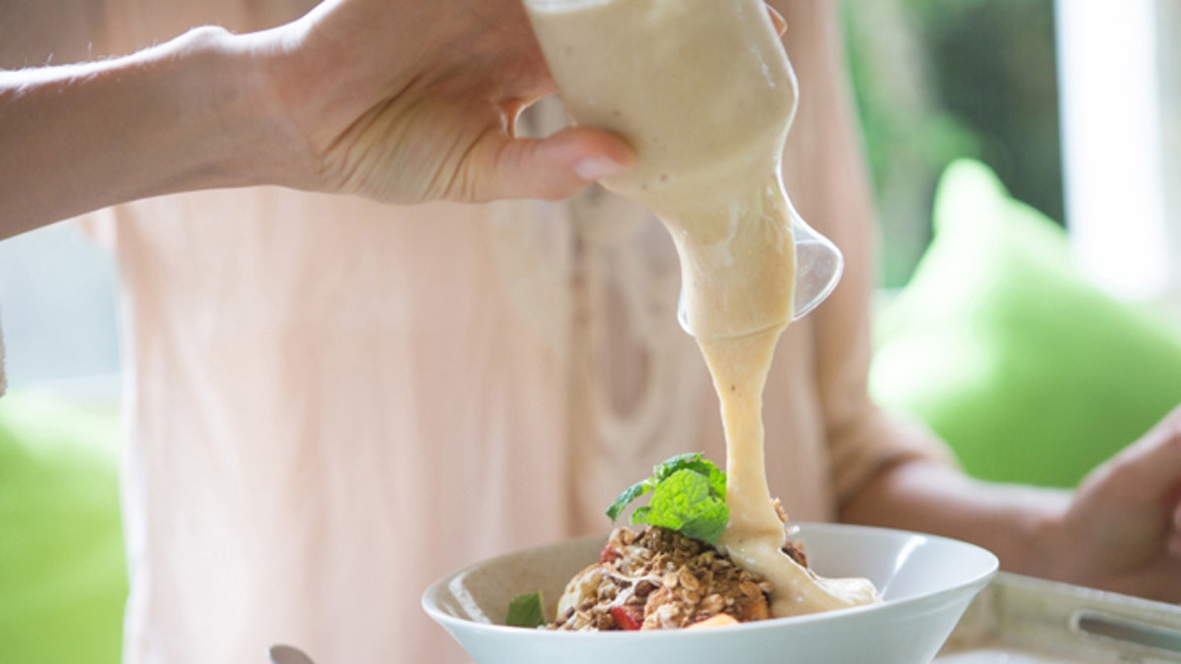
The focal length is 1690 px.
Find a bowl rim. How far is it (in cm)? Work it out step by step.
Location: (728, 630)
Opposite edges: (426, 611), (998, 569)
Span in the image = sqrt((998 - 426)^2 + (611 - 569)^2) = 574 px
Real span: about 17.7 cm
Depth = focal length * real span / span in the image = 1690 * 17.7 / 574 = 52.1 cm
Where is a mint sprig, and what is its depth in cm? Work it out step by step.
Location: (680, 498)
Opposite edges: (616, 498), (724, 499)
Span in the image = sqrt((724 - 616)^2 + (499 - 498)^2) = 108 px
Real span: about 3.6 cm
Depth = focal length * real span / span in the image = 1690 * 3.6 / 108 = 56.3 cm
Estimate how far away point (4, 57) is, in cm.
63.4
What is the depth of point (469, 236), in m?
0.837
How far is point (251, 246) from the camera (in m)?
0.784
